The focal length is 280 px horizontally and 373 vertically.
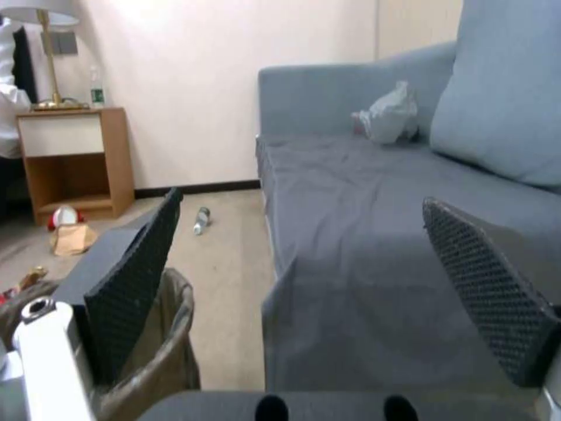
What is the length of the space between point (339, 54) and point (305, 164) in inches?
43.45

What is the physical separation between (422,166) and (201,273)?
72.7 centimetres

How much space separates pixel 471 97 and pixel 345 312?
2.126 feet

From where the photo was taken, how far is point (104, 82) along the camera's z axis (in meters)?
1.541

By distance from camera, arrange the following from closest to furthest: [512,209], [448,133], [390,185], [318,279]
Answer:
[318,279] < [512,209] < [390,185] < [448,133]

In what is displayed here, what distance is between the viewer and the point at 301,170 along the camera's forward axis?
721 millimetres

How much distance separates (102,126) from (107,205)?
29.9 cm

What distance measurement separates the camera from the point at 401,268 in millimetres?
399

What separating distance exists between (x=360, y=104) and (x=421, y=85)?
1.713 feet

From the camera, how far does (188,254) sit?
43.03 inches

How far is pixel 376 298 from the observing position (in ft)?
1.304

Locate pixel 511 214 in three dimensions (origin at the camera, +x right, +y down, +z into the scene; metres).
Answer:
(0.367, 0.005, 0.448)

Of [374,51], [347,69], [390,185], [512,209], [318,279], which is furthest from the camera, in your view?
[374,51]

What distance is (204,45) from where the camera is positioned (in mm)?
1564

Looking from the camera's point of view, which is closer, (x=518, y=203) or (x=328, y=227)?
(x=328, y=227)

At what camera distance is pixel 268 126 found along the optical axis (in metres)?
1.575

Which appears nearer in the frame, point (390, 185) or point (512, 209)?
point (512, 209)

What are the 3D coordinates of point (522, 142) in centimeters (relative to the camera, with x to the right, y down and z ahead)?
(51.0, -10.9, 59.4)

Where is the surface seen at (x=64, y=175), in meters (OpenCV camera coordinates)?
(-1.203, -0.146, 1.565)

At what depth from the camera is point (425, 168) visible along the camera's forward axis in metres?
0.734

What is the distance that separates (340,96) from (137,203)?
1.238m

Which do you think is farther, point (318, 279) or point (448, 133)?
point (448, 133)

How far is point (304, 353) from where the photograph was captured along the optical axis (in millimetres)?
397
